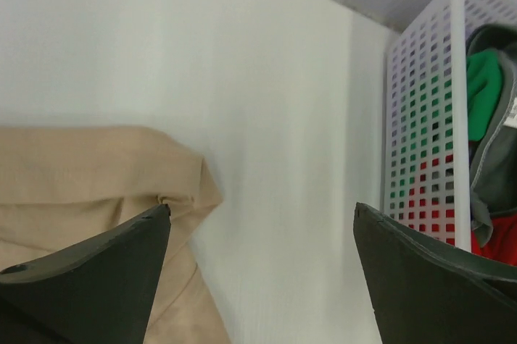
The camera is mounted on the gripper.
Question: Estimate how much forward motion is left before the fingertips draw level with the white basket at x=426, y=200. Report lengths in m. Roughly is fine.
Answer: 0.07

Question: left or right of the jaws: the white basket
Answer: right

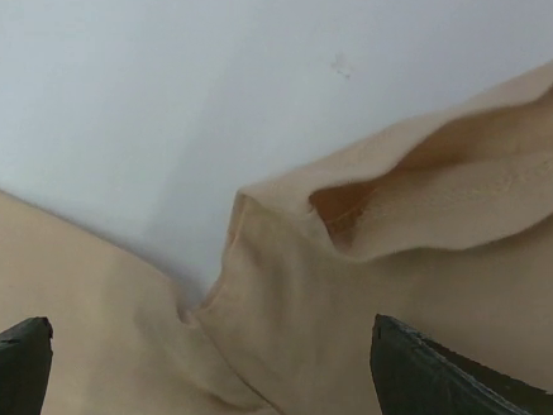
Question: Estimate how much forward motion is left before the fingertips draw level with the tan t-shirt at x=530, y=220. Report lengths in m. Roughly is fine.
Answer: 0.03

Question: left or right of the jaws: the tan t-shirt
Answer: right

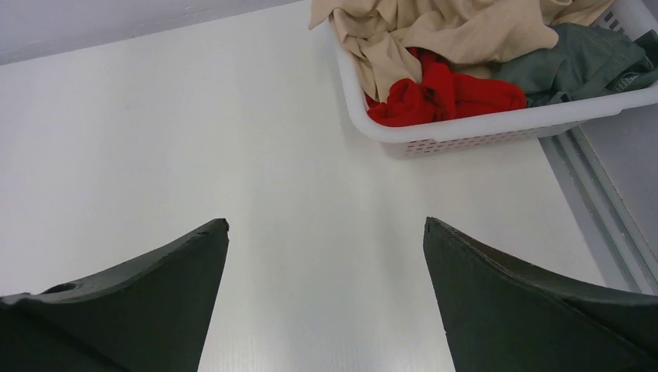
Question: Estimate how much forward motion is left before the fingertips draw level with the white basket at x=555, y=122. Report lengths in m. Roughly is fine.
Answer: 0.12

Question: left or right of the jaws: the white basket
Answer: right

